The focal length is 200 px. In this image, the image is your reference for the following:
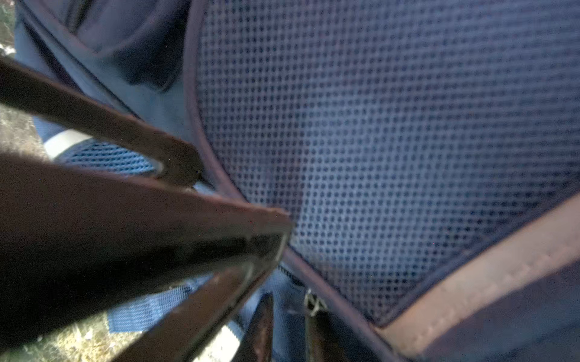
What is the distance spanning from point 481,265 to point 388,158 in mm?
33

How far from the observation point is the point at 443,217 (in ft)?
0.18

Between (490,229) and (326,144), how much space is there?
46mm

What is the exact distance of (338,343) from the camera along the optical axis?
65 mm

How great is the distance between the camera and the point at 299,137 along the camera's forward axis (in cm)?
6.1

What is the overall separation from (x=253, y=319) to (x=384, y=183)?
6.5cm

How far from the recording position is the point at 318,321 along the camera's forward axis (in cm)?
7.4

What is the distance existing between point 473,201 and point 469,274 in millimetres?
17

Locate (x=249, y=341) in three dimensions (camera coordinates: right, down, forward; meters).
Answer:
(-0.012, 0.047, 0.065)

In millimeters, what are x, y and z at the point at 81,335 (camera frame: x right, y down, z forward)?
(-193, 129, 188)

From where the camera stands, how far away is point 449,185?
2.08 inches

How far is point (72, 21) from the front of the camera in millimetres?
94

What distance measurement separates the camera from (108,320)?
0.581 ft

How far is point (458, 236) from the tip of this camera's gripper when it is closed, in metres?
0.07

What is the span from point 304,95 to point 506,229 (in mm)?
60

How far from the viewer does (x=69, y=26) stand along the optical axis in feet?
0.31

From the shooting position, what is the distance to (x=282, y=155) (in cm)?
6.3

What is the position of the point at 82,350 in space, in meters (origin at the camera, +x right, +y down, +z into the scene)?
(-0.190, 0.141, 0.187)
